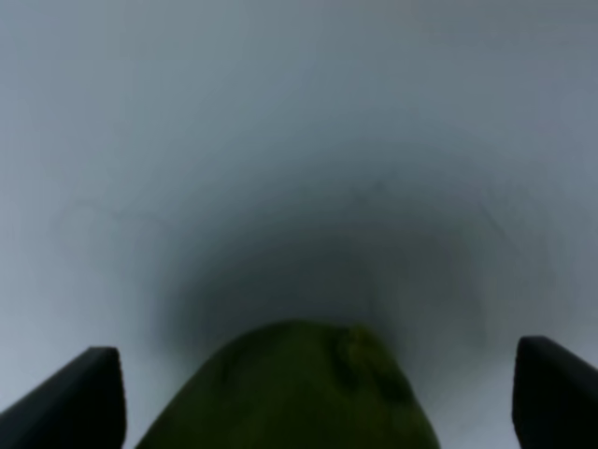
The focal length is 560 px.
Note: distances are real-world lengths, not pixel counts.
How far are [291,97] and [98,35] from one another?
4.8 centimetres

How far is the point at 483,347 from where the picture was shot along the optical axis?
14.8 cm

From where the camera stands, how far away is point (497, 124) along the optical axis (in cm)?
13.7

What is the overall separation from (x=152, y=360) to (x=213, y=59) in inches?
3.14

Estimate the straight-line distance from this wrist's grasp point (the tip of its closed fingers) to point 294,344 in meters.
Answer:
0.01

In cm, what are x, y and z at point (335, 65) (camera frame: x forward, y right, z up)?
(13.4, 0.9, 3.9)

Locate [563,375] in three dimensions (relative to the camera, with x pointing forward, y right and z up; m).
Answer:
(0.099, 0.046, -0.025)

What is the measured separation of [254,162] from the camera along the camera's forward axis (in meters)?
0.14

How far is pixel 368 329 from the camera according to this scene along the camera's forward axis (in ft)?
0.48

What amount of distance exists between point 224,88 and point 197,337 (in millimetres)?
65

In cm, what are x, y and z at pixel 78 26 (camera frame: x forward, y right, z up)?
(13.5, -5.2, 4.8)

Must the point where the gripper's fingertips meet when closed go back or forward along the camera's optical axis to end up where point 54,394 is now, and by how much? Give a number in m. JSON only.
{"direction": "back", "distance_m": 0.024}

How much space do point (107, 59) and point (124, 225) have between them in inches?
1.60

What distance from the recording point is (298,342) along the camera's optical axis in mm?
130

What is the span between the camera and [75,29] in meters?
0.14

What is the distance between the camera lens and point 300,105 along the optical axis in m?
0.14

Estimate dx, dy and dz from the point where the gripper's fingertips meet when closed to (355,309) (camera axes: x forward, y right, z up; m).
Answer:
(0.027, 0.010, 0.010)

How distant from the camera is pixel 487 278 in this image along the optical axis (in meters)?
0.14

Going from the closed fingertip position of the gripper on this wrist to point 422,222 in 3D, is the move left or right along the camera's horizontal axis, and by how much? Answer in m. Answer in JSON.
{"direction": "right", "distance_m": 0.027}

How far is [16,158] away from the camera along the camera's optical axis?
0.14 meters

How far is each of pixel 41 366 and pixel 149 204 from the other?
0.05 metres

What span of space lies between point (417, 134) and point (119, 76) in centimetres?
7.3
